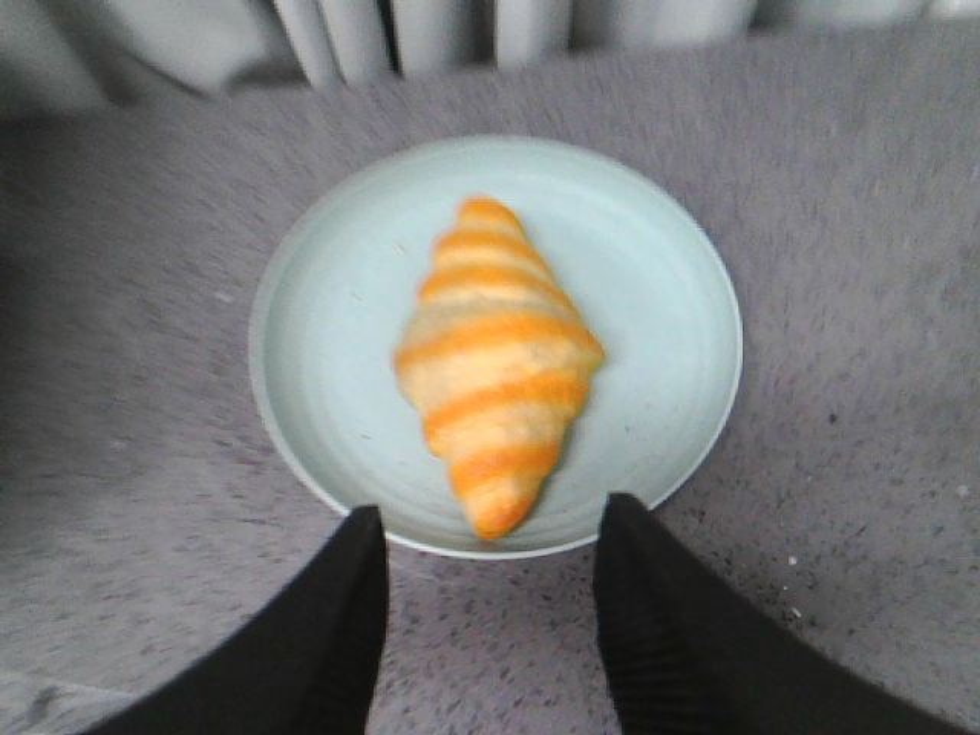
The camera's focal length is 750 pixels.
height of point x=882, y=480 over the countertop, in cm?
0.0
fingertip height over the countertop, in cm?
18.3
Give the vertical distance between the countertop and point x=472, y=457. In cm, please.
3.6
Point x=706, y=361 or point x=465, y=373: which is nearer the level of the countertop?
point x=706, y=361
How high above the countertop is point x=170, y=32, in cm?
2.9
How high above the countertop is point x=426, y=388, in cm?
3.6
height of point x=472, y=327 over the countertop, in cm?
4.8
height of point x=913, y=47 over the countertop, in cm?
0.0
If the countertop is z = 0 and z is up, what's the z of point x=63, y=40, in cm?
3.4
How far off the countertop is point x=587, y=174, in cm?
2.0
